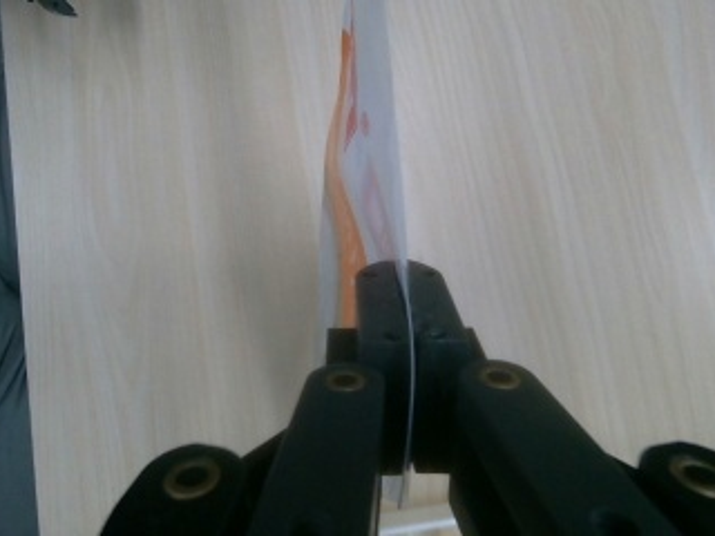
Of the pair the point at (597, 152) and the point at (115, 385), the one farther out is the point at (597, 152).
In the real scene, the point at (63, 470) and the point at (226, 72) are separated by 28 centimeters, point to point.
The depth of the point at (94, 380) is 30 centimeters.
